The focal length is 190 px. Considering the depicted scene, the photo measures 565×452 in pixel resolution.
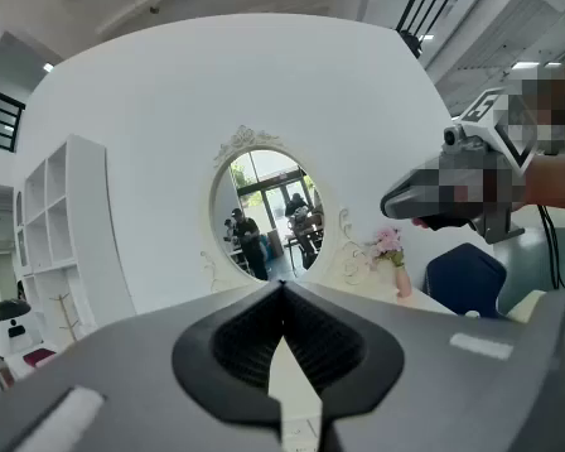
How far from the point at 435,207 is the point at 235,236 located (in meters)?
0.703

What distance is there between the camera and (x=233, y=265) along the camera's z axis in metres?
0.753

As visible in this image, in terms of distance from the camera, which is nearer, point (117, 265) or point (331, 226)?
point (331, 226)

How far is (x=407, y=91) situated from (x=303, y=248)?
834 millimetres

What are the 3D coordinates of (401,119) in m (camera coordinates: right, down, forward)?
(0.507, -0.428, 0.642)

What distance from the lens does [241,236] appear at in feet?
2.516

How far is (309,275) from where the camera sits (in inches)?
28.74

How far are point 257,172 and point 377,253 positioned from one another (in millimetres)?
553

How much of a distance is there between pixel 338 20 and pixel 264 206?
1045 mm

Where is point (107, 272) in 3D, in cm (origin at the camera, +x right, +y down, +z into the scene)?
(-85.1, 26.1, 74.4)

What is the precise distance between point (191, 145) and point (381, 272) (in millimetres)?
937

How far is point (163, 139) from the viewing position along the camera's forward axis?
0.752 meters

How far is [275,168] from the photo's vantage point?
2.412 ft

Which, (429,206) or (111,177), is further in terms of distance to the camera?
(111,177)

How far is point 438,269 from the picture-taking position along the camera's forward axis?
67.2 cm

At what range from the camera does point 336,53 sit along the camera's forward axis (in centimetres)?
64.3

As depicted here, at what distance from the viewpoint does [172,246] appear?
784 mm

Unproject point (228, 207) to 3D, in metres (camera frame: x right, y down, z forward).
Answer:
(-0.221, -0.072, 0.763)

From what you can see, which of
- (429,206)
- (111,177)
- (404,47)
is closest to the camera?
(429,206)

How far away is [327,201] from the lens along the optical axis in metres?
0.692

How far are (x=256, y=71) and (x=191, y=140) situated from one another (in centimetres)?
43.7

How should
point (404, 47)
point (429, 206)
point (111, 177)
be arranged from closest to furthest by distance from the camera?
point (429, 206) → point (404, 47) → point (111, 177)
